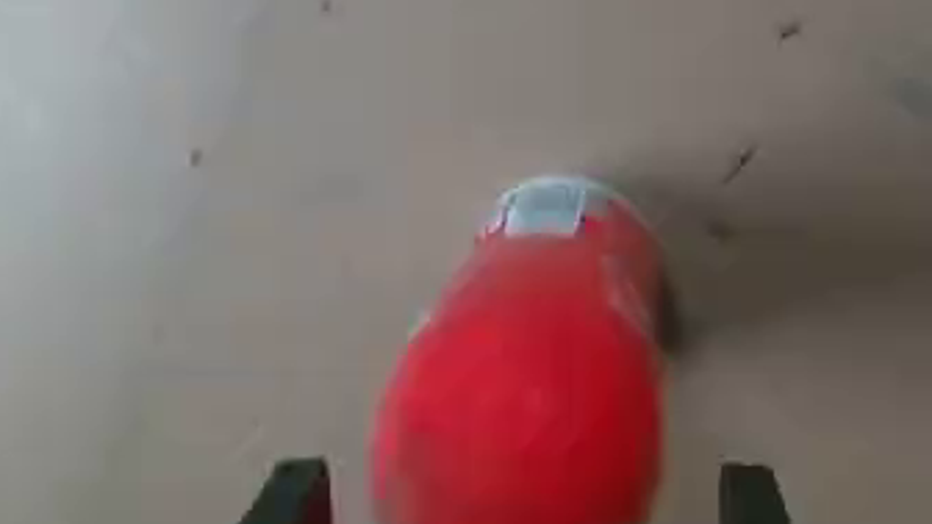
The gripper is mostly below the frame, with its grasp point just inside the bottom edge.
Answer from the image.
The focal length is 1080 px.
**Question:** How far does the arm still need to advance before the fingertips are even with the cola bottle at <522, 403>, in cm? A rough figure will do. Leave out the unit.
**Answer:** 1

